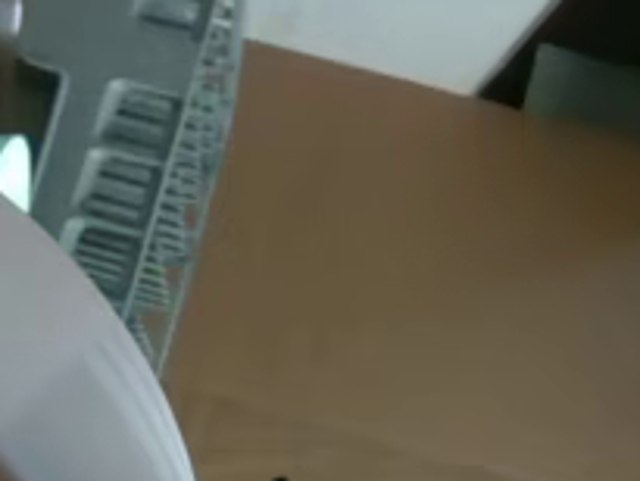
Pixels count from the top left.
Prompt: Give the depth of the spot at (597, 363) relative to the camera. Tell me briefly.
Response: Roughly 45.6 inches.

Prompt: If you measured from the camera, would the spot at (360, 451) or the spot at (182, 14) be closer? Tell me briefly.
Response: The spot at (182, 14) sits closer.

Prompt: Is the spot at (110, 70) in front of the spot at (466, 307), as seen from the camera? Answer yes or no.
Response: yes

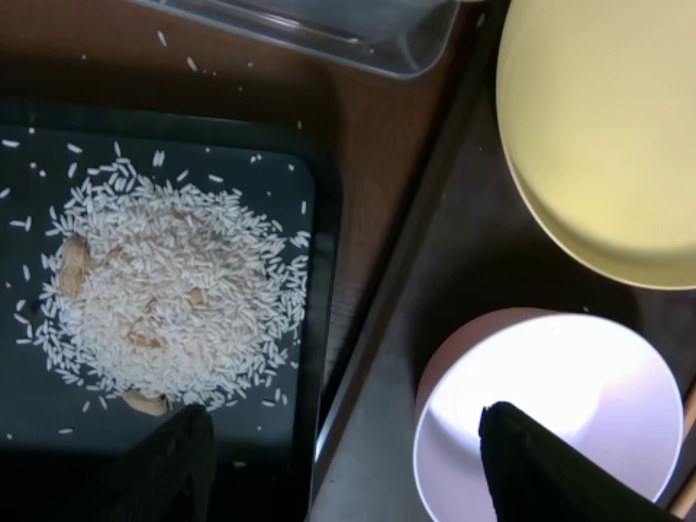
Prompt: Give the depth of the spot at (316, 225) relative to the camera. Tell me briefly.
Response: Roughly 8.7 inches.

